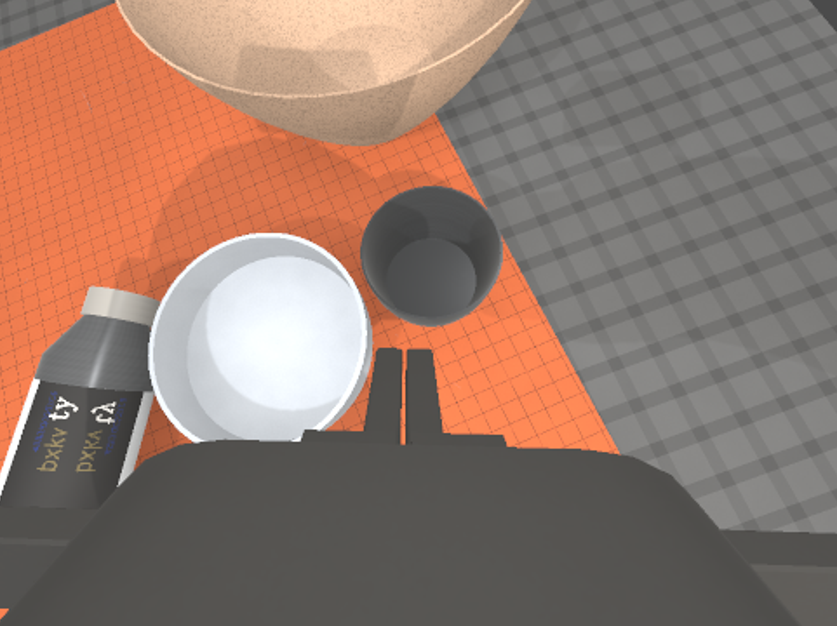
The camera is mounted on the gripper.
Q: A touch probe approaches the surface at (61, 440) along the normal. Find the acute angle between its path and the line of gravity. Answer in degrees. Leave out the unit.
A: 25
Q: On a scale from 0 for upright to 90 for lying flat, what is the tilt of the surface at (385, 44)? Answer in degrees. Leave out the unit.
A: 90
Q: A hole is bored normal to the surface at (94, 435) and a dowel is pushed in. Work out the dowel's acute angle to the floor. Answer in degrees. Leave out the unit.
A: 39
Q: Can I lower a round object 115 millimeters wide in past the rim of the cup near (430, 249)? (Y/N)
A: N.
